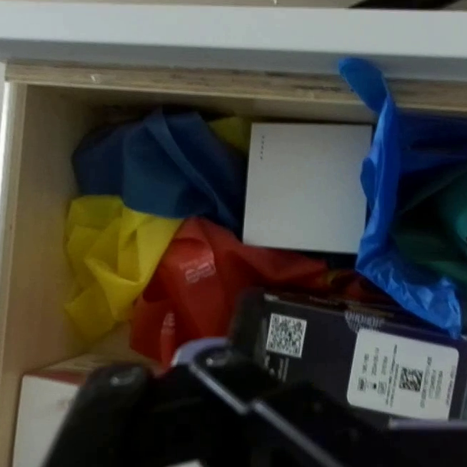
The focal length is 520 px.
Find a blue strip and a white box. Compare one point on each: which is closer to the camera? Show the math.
Blue strip: pixel (381, 176), depth ≈ 25.3 cm
White box: pixel (306, 186), depth ≈ 30.3 cm
Compare the depths: 25.3 < 30.3
Answer: blue strip
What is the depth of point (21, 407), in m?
0.319
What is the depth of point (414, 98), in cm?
24.8
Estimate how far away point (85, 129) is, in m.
0.347
